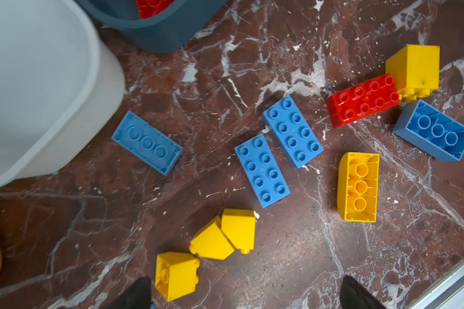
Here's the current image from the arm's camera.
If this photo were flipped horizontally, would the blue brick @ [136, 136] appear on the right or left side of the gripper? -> right
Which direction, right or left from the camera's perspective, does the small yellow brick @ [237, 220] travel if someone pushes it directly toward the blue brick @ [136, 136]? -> left
